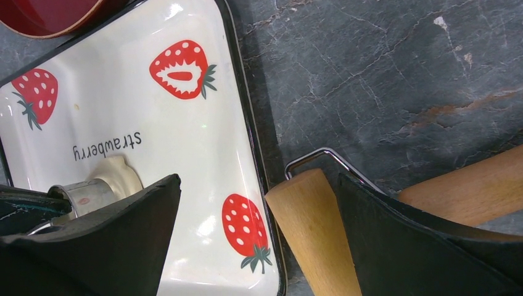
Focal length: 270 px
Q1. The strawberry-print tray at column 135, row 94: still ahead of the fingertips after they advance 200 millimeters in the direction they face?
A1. no

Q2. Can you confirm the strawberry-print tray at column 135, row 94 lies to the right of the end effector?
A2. no

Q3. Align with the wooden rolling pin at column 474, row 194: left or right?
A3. right

